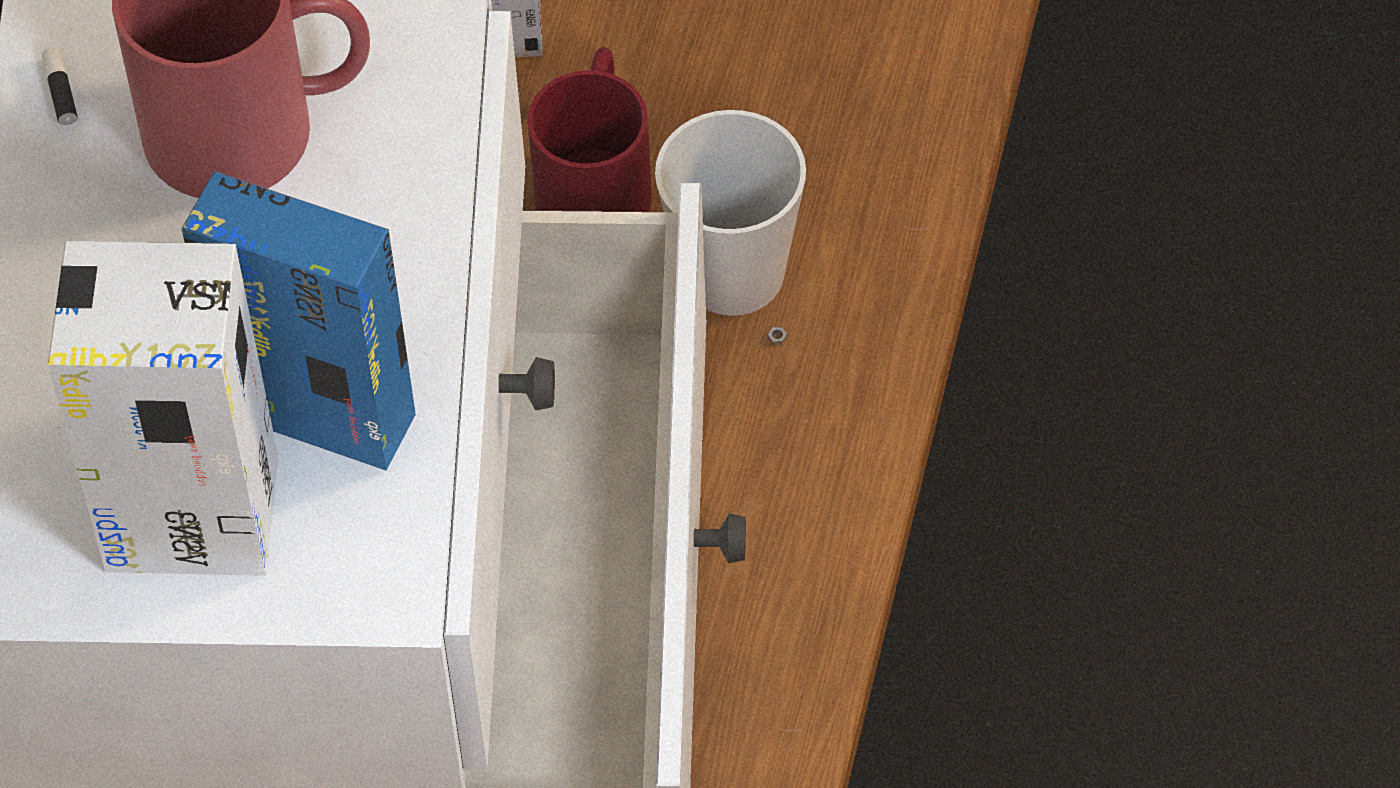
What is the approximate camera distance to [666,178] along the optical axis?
245.1cm

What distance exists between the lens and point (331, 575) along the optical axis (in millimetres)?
2048

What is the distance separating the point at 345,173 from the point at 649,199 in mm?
395

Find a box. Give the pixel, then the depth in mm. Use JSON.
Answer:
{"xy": [165, 406], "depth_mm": 1920}

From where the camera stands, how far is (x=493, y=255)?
2159 millimetres

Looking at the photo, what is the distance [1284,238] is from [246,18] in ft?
5.009

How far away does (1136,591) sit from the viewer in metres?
3.346

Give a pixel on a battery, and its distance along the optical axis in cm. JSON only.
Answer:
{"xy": [59, 86], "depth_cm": 219.3}

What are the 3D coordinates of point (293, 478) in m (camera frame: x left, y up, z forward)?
(0.198, -0.041, 2.078)

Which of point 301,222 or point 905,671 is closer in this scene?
point 301,222

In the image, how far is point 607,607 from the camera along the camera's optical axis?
2388mm

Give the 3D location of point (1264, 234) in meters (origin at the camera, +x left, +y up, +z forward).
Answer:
(-0.465, 0.131, 3.522)

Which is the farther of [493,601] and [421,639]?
[493,601]

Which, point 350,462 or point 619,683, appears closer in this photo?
point 350,462

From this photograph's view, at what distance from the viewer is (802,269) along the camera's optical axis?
252.1 centimetres

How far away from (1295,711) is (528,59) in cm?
99.0

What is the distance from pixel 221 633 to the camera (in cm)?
203.2

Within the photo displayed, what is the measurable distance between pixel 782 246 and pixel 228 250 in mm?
591

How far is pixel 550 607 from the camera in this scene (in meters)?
2.389
